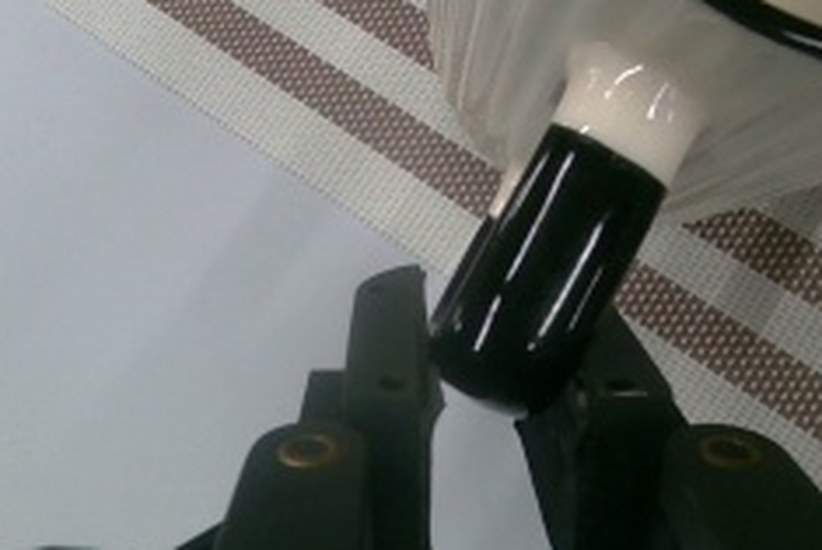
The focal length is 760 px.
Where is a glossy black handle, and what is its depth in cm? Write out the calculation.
Position in the image: (550, 253)
Endpoints: (474, 393), (609, 152)
Apparent size = sqrt((609 - 474)^2 + (393 - 152)^2) = 276 px
Actual size: about 2.4 cm
Depth = focal length * actual size / apparent size = 760 * 2.4 / 276 = 6.6 cm
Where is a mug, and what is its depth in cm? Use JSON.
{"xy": [722, 29], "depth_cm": 5.4}
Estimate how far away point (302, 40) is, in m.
0.184
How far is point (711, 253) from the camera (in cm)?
16.1
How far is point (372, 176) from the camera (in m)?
0.176
